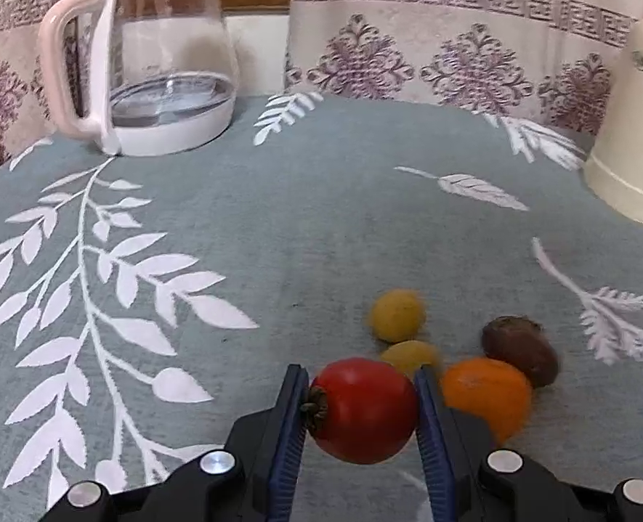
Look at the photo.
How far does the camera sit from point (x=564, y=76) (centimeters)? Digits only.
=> 52.9
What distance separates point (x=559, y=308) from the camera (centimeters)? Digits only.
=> 23.3
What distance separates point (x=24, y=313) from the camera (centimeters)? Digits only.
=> 21.4
